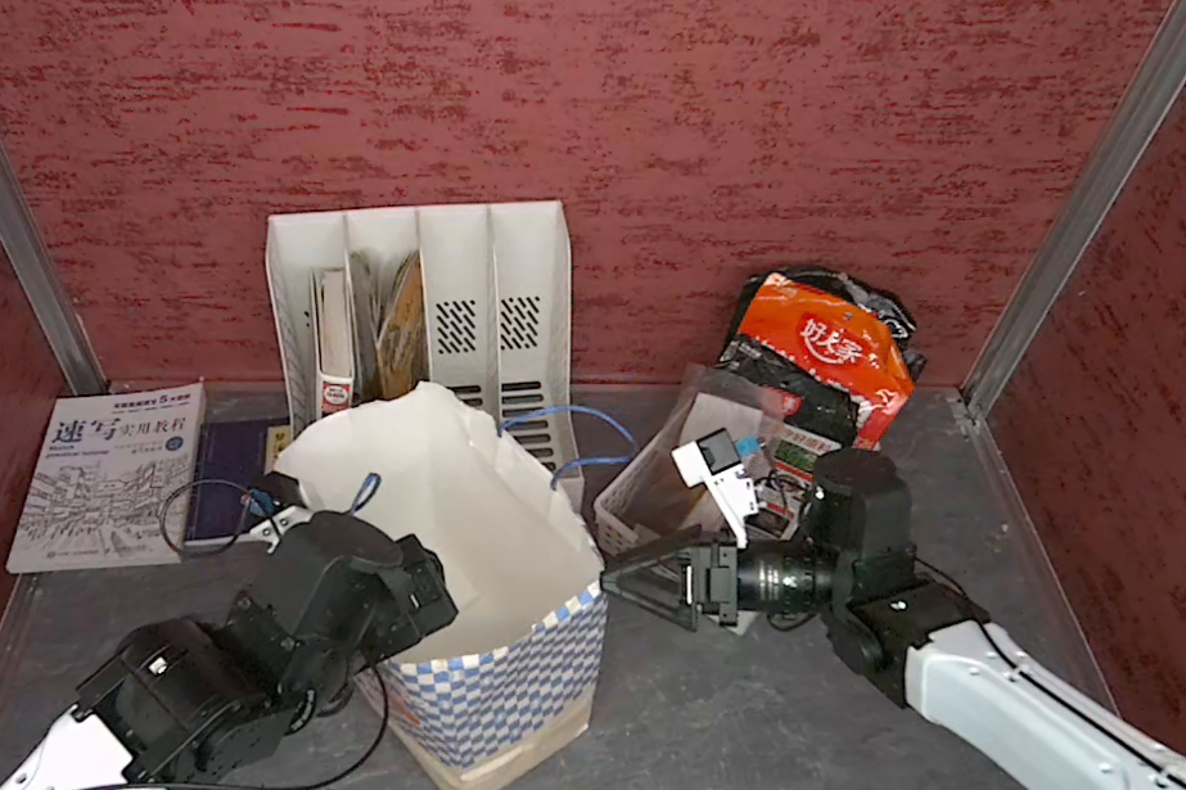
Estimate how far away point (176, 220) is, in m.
1.073
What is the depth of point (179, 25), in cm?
89.3
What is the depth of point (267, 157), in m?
1.005
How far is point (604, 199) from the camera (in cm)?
105.2
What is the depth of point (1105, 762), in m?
0.488
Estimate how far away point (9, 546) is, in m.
1.055
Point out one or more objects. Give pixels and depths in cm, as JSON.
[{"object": "white sketch book", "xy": [113, 477], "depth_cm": 111.7}]
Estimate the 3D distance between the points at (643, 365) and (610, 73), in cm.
41.8
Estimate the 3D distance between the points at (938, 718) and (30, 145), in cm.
102.1
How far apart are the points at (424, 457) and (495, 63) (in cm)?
40.0
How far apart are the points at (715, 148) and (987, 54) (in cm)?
27.0
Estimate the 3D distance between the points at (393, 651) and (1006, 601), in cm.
77.5
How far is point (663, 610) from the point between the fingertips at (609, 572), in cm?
7.8
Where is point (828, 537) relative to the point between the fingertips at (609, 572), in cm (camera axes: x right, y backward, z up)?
14.8, 8.0, 3.3
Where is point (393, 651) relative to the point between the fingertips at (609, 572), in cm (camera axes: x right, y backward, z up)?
-16.0, 13.0, -4.0
